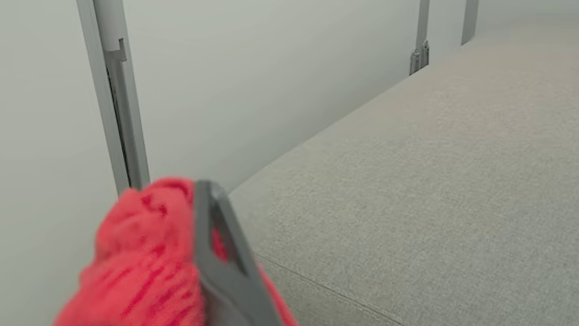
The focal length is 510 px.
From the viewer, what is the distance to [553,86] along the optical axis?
80.1cm

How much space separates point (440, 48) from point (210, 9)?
0.865 meters

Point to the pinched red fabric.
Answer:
(149, 293)

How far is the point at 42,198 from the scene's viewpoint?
0.657 m

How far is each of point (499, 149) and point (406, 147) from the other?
0.333 feet

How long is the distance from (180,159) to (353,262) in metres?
0.468

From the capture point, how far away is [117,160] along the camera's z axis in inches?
29.93

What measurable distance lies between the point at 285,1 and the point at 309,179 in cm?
49.7

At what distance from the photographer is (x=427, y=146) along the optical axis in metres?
0.663

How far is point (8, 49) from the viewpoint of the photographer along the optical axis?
572 mm

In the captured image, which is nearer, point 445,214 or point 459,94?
point 445,214

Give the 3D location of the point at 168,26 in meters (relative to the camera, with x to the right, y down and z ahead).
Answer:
(-0.187, -0.214, 0.781)

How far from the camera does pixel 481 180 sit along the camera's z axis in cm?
58.2

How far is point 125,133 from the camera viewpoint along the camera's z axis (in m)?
0.768

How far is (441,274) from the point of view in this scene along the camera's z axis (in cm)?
47.3

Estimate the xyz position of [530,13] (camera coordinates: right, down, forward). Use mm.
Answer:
(583, -368, 1351)

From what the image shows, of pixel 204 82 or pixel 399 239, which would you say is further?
pixel 204 82

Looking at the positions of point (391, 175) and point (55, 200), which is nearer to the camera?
point (391, 175)
